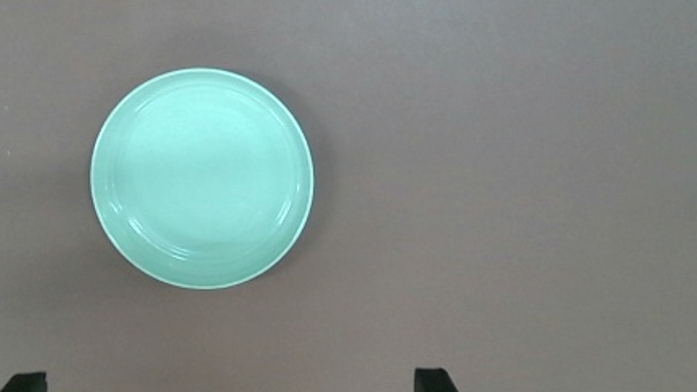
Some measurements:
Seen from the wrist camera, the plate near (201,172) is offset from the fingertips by 5 cm to the left.
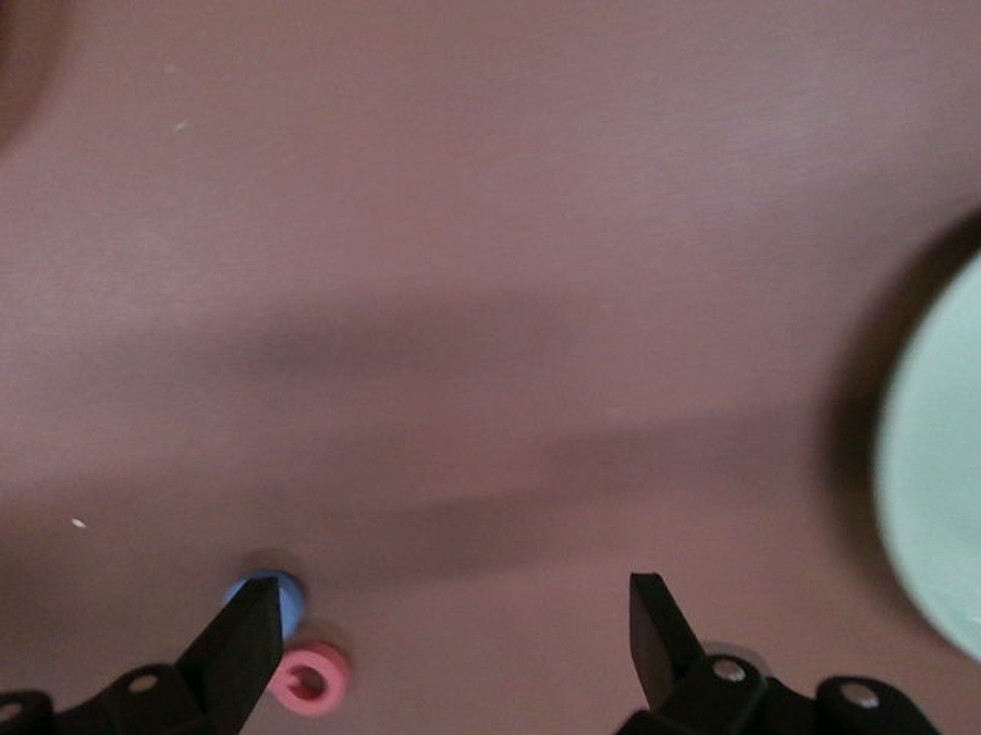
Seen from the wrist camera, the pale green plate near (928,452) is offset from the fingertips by 17 cm to the right.
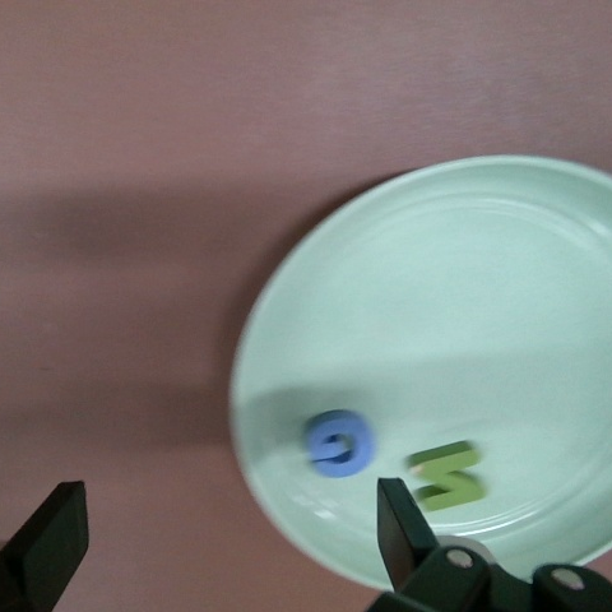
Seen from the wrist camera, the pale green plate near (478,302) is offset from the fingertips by 10 cm to the right.
